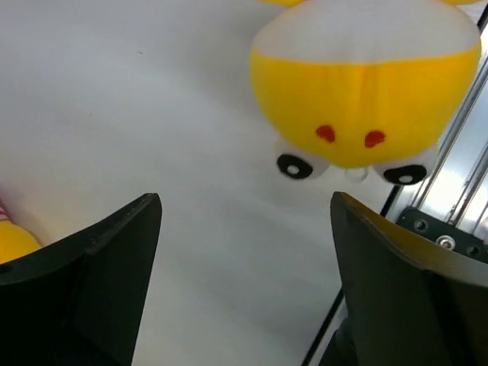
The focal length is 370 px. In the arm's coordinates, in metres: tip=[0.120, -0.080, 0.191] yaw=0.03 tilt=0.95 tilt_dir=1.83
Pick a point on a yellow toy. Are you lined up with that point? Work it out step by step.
Yellow toy: pixel (363, 70)
Spot straight below the gripper: (311, 186)
Offset right in the picture ≈ 0.047 m
Offset up in the picture ≈ 0.060 m
Picture right, in the arm's axes = (cos(yaw), sin(yaw)) = (cos(0.03), sin(0.03)) = (1.000, 0.030)
Picture up, in the arm's axes = (-sin(yaw), cos(yaw)) = (-0.030, 1.000)
Move = offset right * picture right + offset up * picture up = 0.047 * (1.000, 0.030) + 0.060 * (-0.030, 1.000) = (0.045, 0.061) m
Target = tip + move = (0.120, -0.080) + (0.045, 0.061) = (0.165, -0.019) m
Length of the move = sqrt(0.045^2 + 0.061^2) = 0.076 m
Lined up (within 0.02 m)? 0.076 >= 0.02, so no
